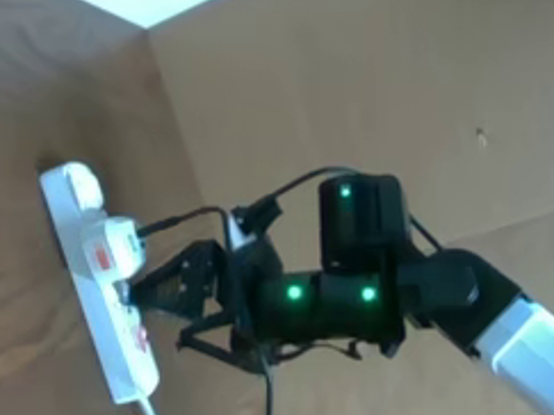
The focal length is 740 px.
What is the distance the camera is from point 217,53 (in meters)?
1.028

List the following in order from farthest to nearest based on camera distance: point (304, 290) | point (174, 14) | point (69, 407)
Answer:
point (174, 14) > point (304, 290) > point (69, 407)

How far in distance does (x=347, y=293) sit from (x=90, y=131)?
0.328 m

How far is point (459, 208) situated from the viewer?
3.184 ft

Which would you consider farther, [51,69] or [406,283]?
[51,69]

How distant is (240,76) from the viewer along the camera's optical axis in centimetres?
102.4

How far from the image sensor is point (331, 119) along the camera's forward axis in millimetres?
1001

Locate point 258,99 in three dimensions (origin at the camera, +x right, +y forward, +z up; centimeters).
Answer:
(-2.9, 102.1, 14.8)

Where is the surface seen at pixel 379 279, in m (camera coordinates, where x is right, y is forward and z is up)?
(0.073, 0.574, -0.053)

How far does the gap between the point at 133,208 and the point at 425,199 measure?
0.387 metres

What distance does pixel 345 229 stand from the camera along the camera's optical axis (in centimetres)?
59.0

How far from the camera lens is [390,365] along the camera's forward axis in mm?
997

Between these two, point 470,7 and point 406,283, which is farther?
point 470,7

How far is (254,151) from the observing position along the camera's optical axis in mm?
1026

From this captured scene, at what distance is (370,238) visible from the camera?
0.586 metres

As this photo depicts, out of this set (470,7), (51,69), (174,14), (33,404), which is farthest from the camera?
(174,14)

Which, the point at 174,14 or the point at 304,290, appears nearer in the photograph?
the point at 304,290

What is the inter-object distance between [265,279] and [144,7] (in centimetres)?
50.4

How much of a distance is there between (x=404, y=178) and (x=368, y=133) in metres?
0.074

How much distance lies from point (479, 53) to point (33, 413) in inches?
27.65

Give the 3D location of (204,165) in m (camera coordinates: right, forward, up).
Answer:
(-0.106, 1.042, 0.059)

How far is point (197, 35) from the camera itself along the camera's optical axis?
103.2 cm

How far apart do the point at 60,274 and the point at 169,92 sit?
0.506 m
